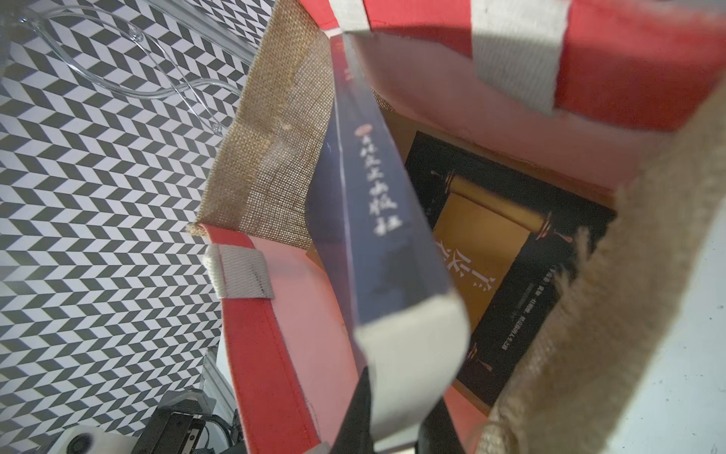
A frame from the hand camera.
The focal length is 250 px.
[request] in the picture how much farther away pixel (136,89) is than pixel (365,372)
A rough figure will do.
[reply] 39 centimetres
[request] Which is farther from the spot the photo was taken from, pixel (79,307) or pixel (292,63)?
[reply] pixel (79,307)
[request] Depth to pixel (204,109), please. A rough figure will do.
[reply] 55 centimetres
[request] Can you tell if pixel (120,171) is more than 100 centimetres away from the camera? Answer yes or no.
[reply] no
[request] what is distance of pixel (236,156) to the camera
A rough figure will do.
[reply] 19 centimetres
